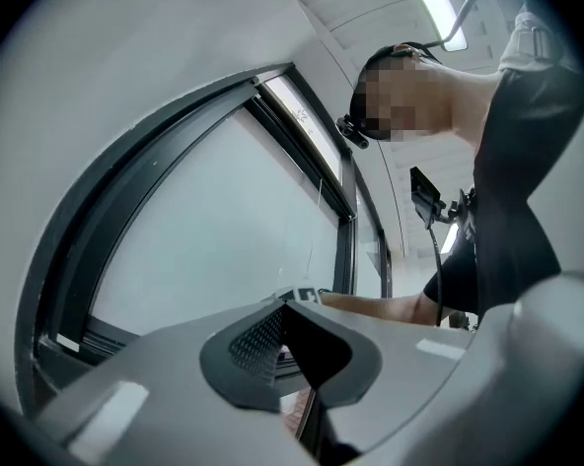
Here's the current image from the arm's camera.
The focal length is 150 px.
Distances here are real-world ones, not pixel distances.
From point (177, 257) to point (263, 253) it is 23.7 centimetres.
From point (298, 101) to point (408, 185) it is 193.5 centimetres.
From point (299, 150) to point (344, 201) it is 40.3 centimetres.
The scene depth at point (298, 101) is 104.8 centimetres.
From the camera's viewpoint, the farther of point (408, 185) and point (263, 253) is point (408, 185).
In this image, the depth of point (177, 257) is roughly 25.4 centimetres.
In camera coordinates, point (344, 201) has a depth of 82.1 centimetres.
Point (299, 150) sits 57.3 centimetres from the camera.
